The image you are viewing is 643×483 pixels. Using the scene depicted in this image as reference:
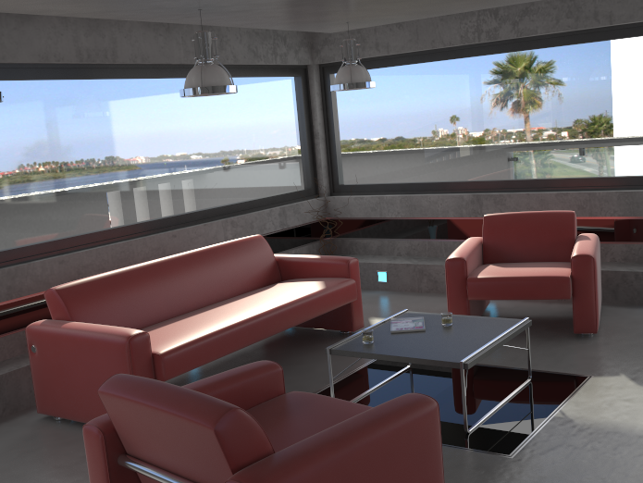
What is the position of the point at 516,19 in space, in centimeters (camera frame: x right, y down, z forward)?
(186, -211, 776)

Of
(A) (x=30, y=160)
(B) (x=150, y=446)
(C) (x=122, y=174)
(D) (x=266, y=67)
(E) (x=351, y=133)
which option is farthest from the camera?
(E) (x=351, y=133)

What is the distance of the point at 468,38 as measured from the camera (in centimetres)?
807

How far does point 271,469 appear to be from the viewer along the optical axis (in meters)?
2.86

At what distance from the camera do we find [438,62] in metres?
8.51

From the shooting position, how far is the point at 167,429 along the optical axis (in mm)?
3112

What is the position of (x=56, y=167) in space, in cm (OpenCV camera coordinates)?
(-212, -60, 664)

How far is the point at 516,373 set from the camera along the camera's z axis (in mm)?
5670

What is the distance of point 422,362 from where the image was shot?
15.7 ft

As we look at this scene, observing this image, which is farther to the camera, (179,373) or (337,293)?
(337,293)

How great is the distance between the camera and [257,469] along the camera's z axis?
9.39 feet

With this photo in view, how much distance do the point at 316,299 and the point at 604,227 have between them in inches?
118

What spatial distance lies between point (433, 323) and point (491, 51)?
364cm

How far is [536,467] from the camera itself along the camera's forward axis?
4181 mm

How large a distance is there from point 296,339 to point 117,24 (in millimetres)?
3054

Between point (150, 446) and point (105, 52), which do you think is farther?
point (105, 52)

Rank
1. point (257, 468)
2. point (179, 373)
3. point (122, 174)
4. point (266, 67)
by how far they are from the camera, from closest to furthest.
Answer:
point (257, 468) → point (179, 373) → point (122, 174) → point (266, 67)

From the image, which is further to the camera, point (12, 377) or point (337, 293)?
point (337, 293)

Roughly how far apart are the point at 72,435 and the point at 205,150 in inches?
138

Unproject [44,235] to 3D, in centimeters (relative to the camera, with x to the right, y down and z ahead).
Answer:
(-219, -5, 656)

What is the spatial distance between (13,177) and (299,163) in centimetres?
362

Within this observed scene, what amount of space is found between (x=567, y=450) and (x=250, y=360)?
9.59 feet

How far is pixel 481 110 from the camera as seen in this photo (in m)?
8.32
